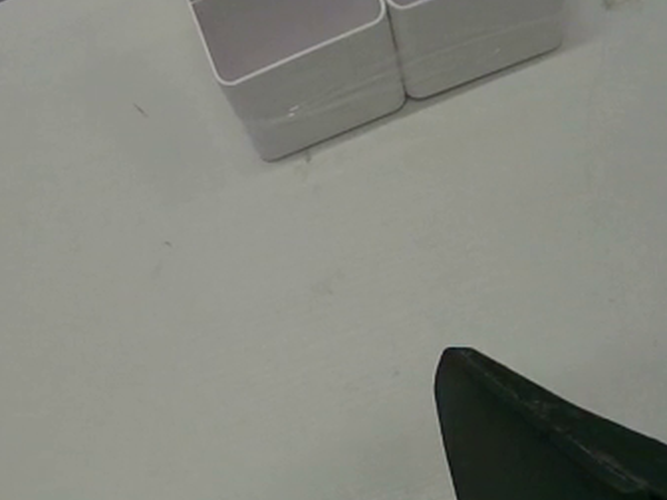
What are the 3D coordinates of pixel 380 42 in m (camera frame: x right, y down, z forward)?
(0.023, -0.106, 0.408)

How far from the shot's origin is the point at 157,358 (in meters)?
0.41

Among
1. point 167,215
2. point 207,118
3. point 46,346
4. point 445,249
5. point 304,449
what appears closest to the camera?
point 304,449

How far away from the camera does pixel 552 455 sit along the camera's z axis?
9.9 centimetres

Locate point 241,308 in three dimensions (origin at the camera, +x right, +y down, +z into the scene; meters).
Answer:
(-0.050, 0.032, 0.414)

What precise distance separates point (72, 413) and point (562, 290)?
258 mm

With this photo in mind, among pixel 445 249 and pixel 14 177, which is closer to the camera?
pixel 445 249

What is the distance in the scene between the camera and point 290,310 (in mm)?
406

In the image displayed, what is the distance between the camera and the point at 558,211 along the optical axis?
1.312ft

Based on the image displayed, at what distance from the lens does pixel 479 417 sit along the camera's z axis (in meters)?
0.13

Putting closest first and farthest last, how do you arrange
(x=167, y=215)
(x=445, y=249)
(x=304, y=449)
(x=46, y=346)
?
1. (x=304, y=449)
2. (x=445, y=249)
3. (x=46, y=346)
4. (x=167, y=215)

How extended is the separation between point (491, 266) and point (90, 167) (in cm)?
26.5

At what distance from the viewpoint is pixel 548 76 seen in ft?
1.46

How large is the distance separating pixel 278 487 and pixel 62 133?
0.30 metres

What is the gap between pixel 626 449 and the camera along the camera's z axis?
9.6 centimetres

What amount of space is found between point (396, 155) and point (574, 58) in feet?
0.36

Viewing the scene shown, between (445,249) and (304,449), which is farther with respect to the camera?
(445,249)

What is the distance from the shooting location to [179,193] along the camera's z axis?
1.527 feet

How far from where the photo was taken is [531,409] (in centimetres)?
11.0

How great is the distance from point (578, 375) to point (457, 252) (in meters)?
0.08

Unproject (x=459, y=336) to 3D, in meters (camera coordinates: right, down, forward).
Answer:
(0.059, 0.041, 0.377)

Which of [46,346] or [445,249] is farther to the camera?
[46,346]

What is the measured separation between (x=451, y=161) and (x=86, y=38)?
0.30 m
